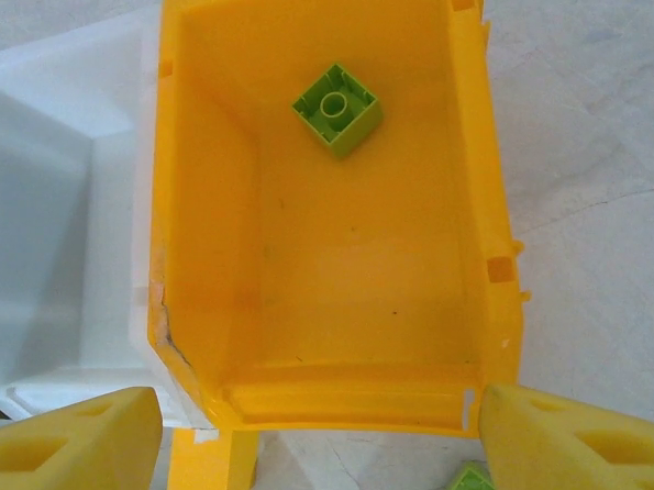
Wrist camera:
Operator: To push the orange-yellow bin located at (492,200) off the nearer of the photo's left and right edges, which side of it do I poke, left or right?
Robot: left
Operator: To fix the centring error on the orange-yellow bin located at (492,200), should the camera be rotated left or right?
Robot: right
